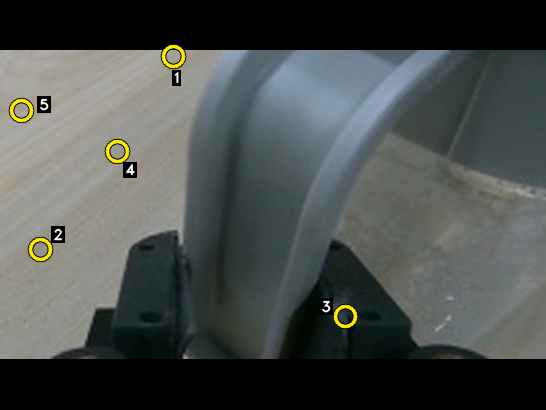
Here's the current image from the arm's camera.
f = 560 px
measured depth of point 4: 17.9cm
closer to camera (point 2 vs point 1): point 2
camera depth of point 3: 7.8cm
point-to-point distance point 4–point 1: 5.5cm
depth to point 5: 18.8cm
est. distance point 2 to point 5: 6.3cm
